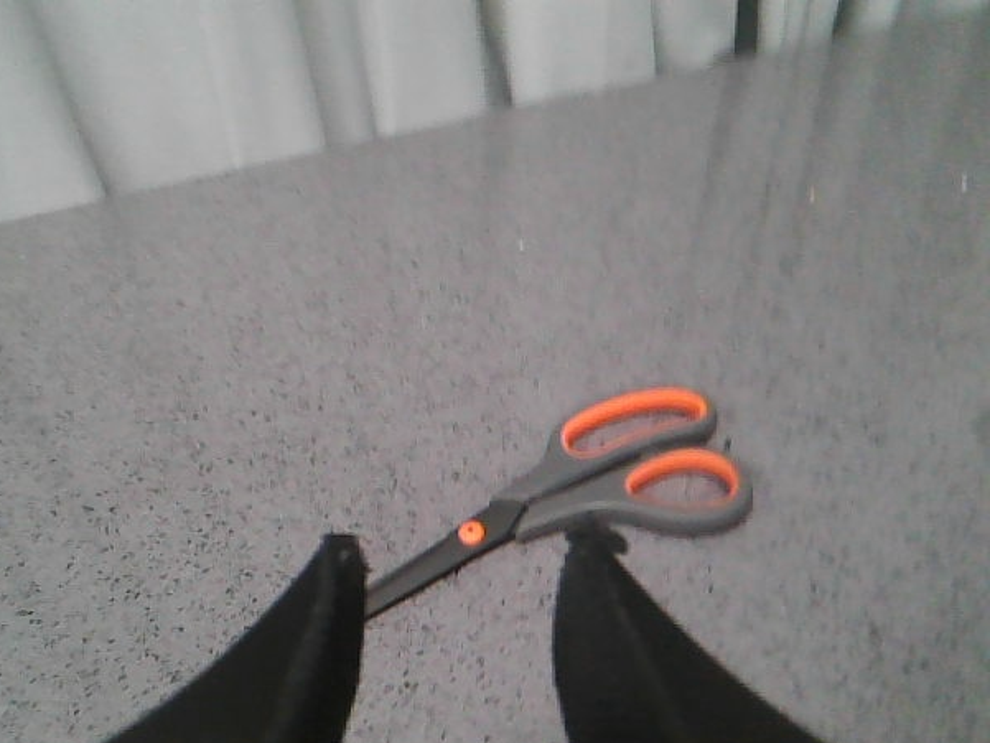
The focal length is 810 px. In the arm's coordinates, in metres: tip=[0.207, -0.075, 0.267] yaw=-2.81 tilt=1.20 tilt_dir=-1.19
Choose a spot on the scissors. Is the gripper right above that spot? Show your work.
Scissors: pixel (595, 488)
Going straight down, the gripper lands: below the image
Offset right in the image ≈ 0.041 m
Offset up in the image ≈ 0.143 m
Image right, in the arm's axes = (cos(yaw), sin(yaw)) = (cos(-2.81), sin(-2.81)) = (-0.946, -0.326)
Image up, in the arm's axes = (-sin(yaw), cos(yaw)) = (0.326, -0.946)
Move = offset right * image right + offset up * image up = 0.041 * (-0.946, -0.326) + 0.143 * (0.326, -0.946) = (0.008, -0.149) m
Target = tip + move = (0.207, -0.075) + (0.008, -0.149) = (0.215, -0.224) m
Length of the move = sqrt(0.008^2 + (-0.149)^2) = 0.149 m
Lined up (within 0.02 m)? 0.149 >= 0.02, so no
